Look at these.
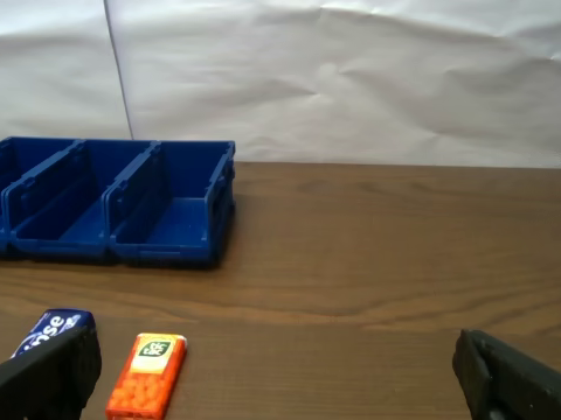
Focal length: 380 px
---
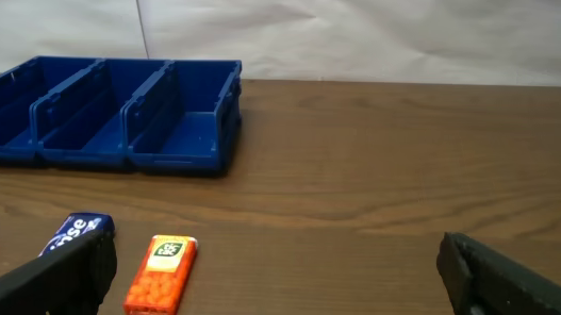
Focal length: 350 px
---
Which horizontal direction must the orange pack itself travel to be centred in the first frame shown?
Right
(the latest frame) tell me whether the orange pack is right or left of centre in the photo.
Left
